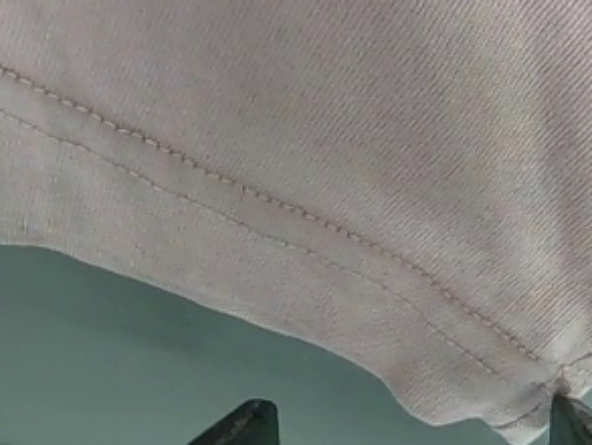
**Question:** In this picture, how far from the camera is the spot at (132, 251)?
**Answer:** 142 mm

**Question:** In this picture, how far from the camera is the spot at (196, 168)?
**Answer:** 128 mm

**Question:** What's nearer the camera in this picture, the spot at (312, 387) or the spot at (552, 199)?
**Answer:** The spot at (552, 199)

